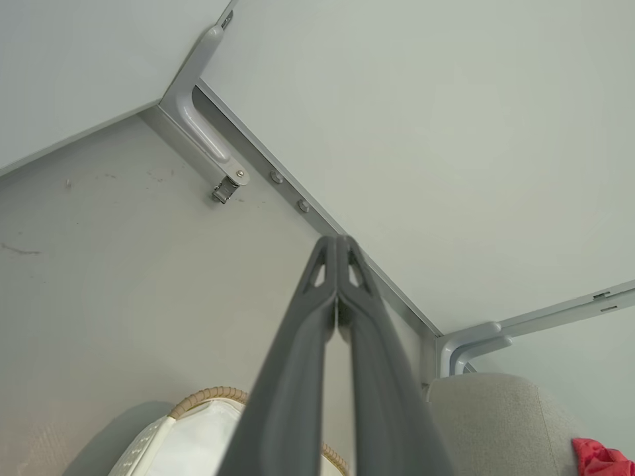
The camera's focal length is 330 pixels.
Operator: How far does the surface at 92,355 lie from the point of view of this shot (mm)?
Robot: About 419 millimetres.
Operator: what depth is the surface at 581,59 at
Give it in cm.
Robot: About 46.1 centimetres.
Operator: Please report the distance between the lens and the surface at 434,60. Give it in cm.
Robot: About 52.2 centimetres.
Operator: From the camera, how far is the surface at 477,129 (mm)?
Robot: About 571 millimetres.
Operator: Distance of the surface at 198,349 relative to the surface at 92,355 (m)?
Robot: About 0.144 metres.
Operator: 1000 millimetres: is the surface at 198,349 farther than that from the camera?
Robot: No.
